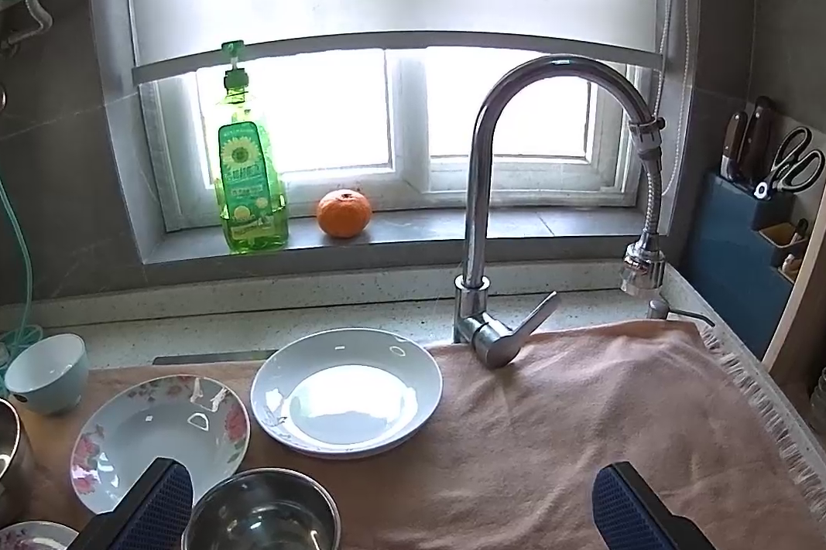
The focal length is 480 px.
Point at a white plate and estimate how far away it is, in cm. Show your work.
Pixel: (342, 393)
Opposite edges: (251, 393), (440, 393)
Span in pixels = 440 - 251 = 189 px
Actual span: about 17.8 cm
Distance = focal length * actual span / span in pixels = 480 * 17.8 / 189 = 45.2 cm
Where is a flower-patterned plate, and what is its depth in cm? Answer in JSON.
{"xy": [192, 421], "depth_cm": 43.0}
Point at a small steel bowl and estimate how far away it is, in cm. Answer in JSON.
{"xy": [261, 543], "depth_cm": 31.7}
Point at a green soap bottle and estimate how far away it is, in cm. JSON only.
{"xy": [252, 204], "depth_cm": 58.4}
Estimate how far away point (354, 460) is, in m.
0.40
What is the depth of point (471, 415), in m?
0.44
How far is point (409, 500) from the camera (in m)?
0.37
